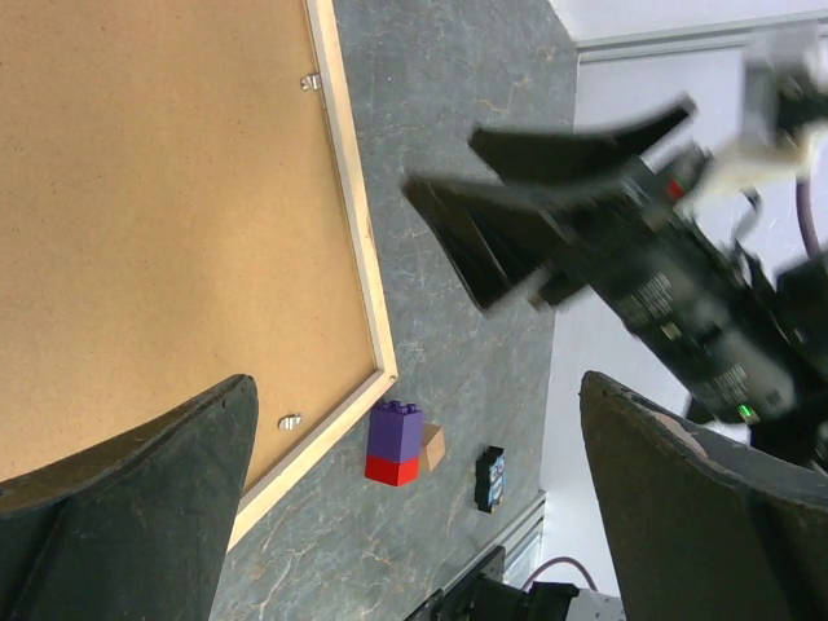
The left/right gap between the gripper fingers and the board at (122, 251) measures 13.2 centimeters to the left.
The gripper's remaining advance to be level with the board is 10.0 centimeters.
